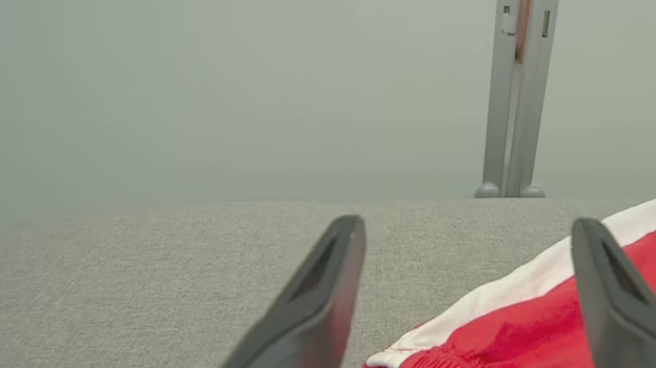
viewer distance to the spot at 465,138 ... 75.2 centimeters
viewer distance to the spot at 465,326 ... 23.7 centimeters
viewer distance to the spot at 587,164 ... 74.2 centimeters
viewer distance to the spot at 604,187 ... 75.2 centimeters
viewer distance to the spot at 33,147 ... 81.5 centimeters
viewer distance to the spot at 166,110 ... 77.7 centimeters
